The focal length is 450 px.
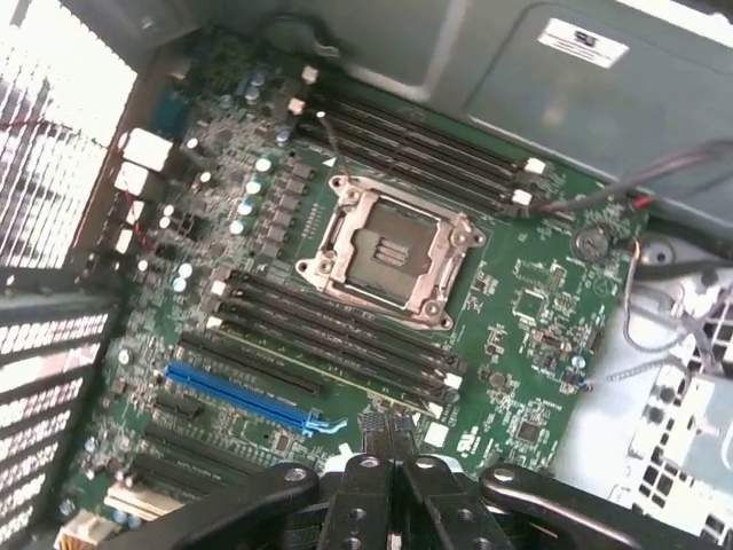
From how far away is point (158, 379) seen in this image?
27.6 cm

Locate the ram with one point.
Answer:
(338,369)

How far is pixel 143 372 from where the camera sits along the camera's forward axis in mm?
278

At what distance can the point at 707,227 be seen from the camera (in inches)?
11.39

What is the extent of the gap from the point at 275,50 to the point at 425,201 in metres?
0.132

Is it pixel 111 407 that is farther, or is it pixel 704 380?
pixel 111 407

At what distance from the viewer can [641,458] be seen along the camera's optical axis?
0.957 feet

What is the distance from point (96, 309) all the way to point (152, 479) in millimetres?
110

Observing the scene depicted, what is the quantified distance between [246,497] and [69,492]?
263 millimetres

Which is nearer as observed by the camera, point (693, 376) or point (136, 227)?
point (693, 376)

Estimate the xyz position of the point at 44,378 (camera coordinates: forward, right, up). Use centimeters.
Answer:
(22.8, -16.4, -5.0)

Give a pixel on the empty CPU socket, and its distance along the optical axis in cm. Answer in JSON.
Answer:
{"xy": [385, 253], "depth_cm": 27.8}

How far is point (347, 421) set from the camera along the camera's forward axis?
10.93 inches

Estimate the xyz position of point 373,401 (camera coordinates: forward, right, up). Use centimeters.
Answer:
(28.0, 0.5, -7.5)

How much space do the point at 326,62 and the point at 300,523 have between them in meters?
0.259

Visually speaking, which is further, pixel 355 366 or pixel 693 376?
pixel 355 366

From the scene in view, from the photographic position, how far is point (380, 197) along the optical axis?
27.5 cm

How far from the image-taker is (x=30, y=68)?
17.4 centimetres

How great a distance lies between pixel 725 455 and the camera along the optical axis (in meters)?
0.203
